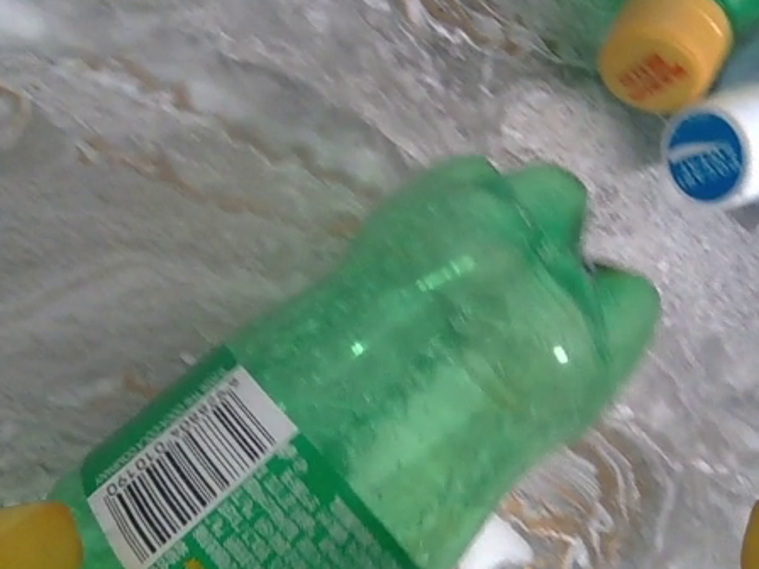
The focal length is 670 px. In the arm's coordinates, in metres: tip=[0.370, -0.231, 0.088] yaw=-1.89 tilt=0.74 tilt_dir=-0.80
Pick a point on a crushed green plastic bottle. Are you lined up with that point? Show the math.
Crushed green plastic bottle: at (390, 410)
Going straight down, the gripper lands at: (293, 494)
Offset right in the picture ≈ 0.001 m
Offset up in the picture ≈ 0.018 m
Picture right, in the arm's axes = (cos(yaw), sin(yaw)) = (cos(-1.89), sin(-1.89)) = (-0.314, -0.949)
Picture up, in the arm's axes = (-sin(yaw), cos(yaw)) = (0.949, -0.314)
Move = offset right × picture right + offset up × picture up = 0.001 × (-0.314, -0.949) + 0.018 × (0.949, -0.314) = (0.017, -0.007) m
Target = tip + move = (0.370, -0.231) + (0.017, -0.007) = (0.387, -0.238) m
Length of the move = √(0.017² + (-0.007)²) = 0.018 m
Lined up (within 0.02 m)? 0.018 < 0.02, so yes
